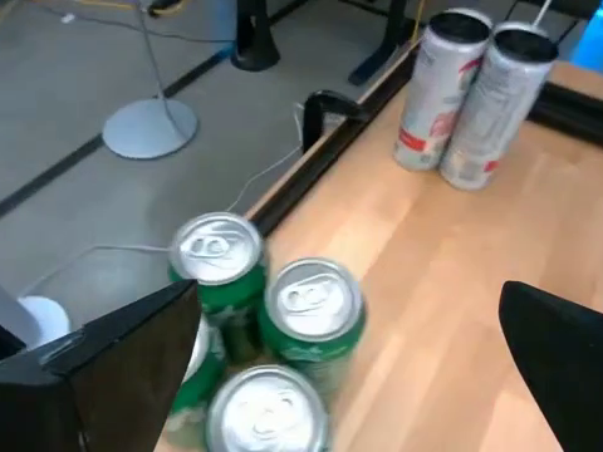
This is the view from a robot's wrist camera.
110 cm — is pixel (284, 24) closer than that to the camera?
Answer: no
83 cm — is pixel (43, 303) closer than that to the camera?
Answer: no
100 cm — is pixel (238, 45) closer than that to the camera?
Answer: no
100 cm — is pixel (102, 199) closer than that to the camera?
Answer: no
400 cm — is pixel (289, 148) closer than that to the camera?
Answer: yes
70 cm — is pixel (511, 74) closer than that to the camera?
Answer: yes
